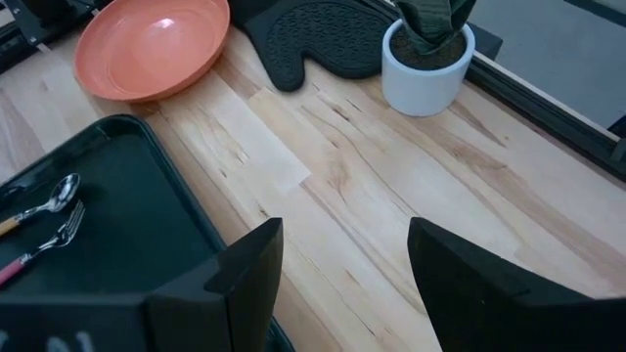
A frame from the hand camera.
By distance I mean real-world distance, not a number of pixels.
What is the direct line distance between point (108,258) and point (455,183)? Round it.
Answer: That's roughly 41 cm.
Which is the closer of the two, point (91,110) or point (108,258)?
Answer: Point (108,258) is the nearer one.
Is point (422,184) nearer to the camera than point (566,82), or the other way round?
Answer: Point (422,184), by the look of it.
Please report the distance between the lens and point (455,183). Round it.
Answer: About 35 cm.
If you measured straight from point (156,231) to point (91,110) with a ruler, what would you get? Round it.
Answer: Around 25 cm.
I need the actual distance from point (422,184) to point (553,142), not the on-screen one. Round it.
Answer: It's about 15 cm.
